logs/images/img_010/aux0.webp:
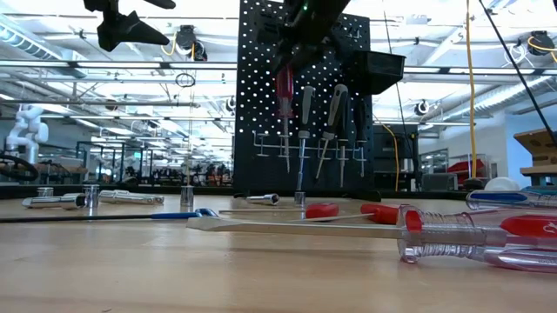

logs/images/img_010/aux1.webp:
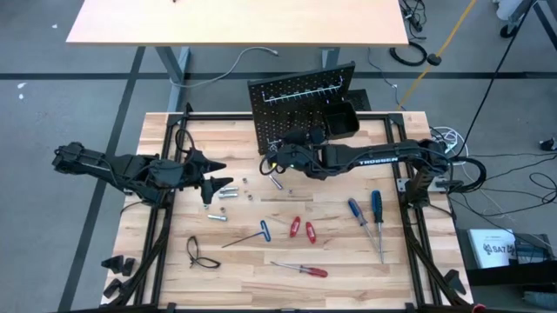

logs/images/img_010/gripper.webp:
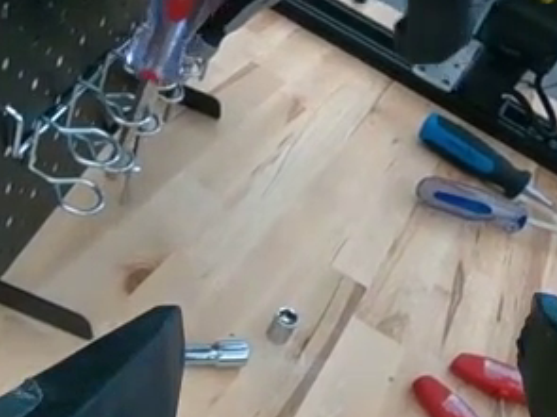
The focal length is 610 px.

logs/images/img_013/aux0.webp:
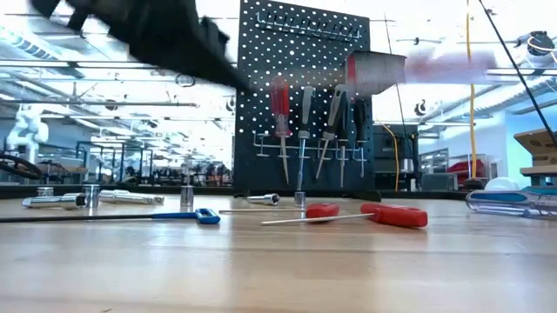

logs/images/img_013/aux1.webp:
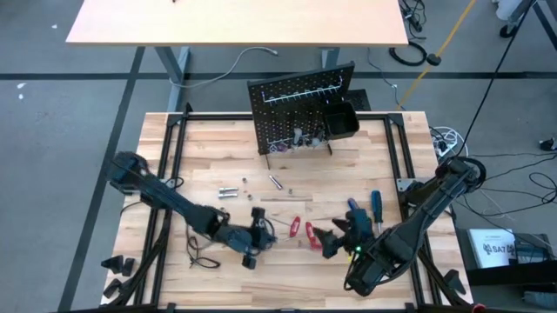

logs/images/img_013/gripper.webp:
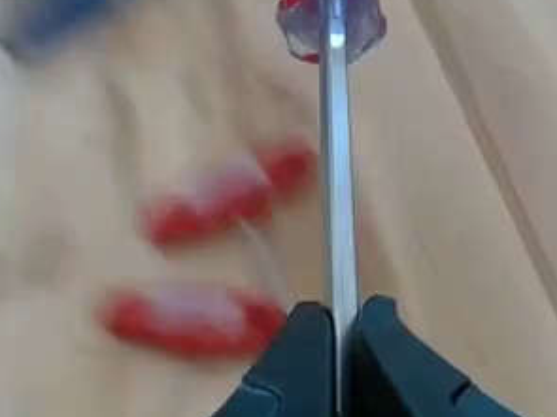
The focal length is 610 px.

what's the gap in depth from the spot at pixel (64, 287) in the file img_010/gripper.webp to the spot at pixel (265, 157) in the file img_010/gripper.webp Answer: 15.5cm.
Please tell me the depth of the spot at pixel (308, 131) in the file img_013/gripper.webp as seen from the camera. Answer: 28.3cm.
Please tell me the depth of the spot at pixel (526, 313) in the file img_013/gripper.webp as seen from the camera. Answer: 20.8cm.
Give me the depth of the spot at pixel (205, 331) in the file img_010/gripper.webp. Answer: 39.9cm.
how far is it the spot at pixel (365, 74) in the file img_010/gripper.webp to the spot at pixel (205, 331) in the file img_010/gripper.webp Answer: 41.4cm.
